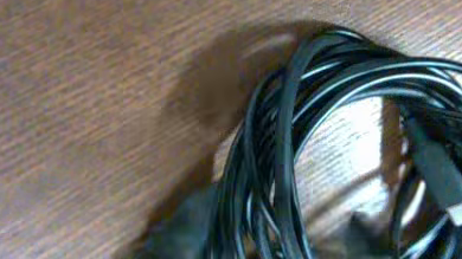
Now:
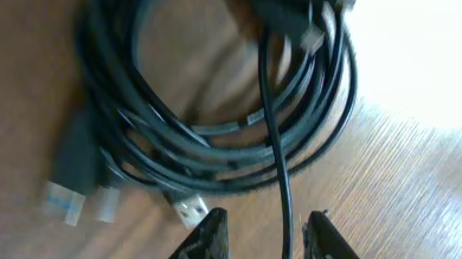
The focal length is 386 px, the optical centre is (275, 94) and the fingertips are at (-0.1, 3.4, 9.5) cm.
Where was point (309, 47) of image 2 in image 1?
[453, 216]
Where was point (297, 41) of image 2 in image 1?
[447, 200]
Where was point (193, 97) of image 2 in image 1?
[308, 218]
